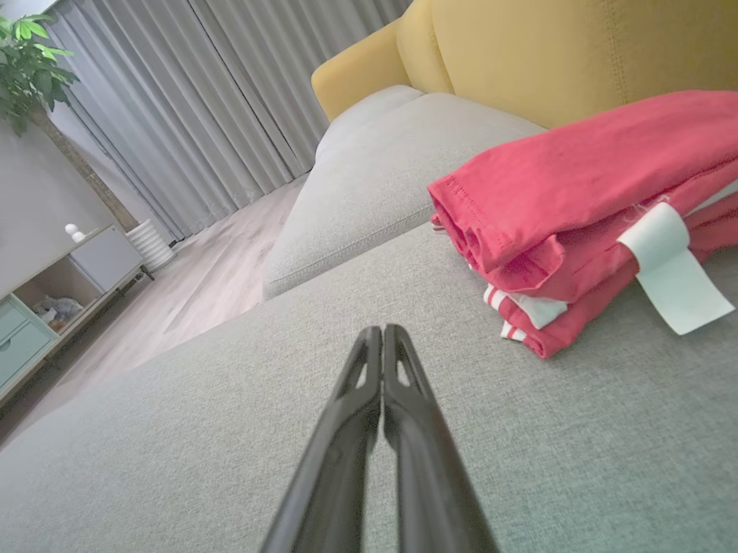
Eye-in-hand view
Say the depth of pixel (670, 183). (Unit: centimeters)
about 17.5 centimeters
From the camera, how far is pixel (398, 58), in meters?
about 2.511 meters
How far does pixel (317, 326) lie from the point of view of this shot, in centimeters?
about 32.6 centimeters
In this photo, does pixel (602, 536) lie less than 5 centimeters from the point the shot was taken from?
no
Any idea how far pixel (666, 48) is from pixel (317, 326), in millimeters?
about 518 millimeters
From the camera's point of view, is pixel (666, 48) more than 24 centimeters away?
yes
